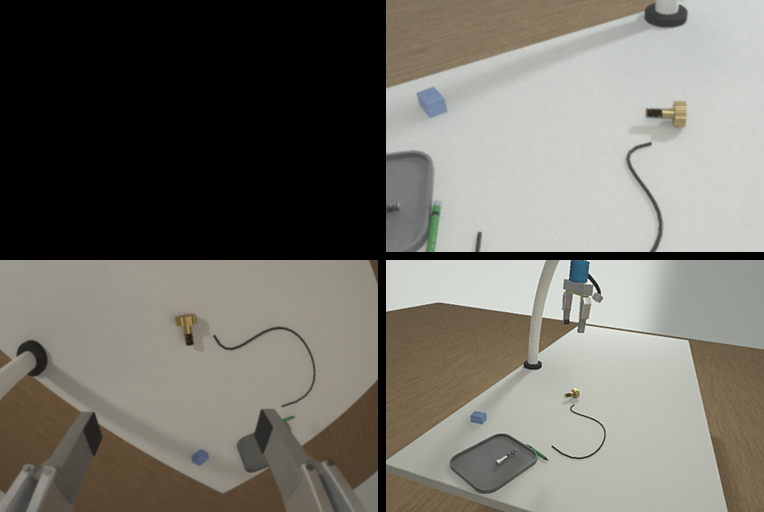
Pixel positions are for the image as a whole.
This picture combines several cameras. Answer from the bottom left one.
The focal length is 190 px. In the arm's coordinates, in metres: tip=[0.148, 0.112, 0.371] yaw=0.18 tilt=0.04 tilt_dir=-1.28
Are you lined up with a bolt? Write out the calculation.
Bolt: pixel (187, 326)
Where the gripper would land: (175, 329)
Error right in the image ≈ 0.020 m
Error up in the image ≈ 0.012 m
Image right, in the arm's axes = (cos(yaw), sin(yaw)) = (cos(0.18), sin(0.18)) = (0.984, 0.179)
Image up, in the arm's axes = (-sin(yaw), cos(yaw)) = (-0.179, 0.984)
Move = error right × image right + error up × image up = 0.020 × (0.984, 0.179) + 0.012 × (-0.179, 0.984) = (0.018, 0.015) m
Target = tip + move = (0.148, 0.112) + (0.018, 0.015) = (0.166, 0.127) m
Distance to move = √(0.018² + 0.015²) = 0.023 m
Lined up (within 0.02 m)? 0.023 ≥ 0.02, so no
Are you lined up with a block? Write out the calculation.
Block: pixel (200, 457)
Where the gripper would land: (175, 329)
Error right in the image ≈ 0.063 m
Error up in the image ≈ -0.337 m
Image right, in the arm's axes = (cos(yaw), sin(yaw)) = (cos(0.18), sin(0.18)) = (0.984, 0.179)
Image up, in the arm's axes = (-sin(yaw), cos(yaw)) = (-0.179, 0.984)
Move = error right × image right + error up × image up = 0.063 × (0.984, 0.179) + (-0.337) × (-0.179, 0.984) = (0.122, -0.320) m
Target = tip + move = (0.148, 0.112) + (0.122, -0.320) = (0.270, -0.208) m
Distance to move = √(0.122² + (-0.320)²) = 0.342 m
Lined up (within 0.02 m)? 0.342 ≥ 0.02, so no
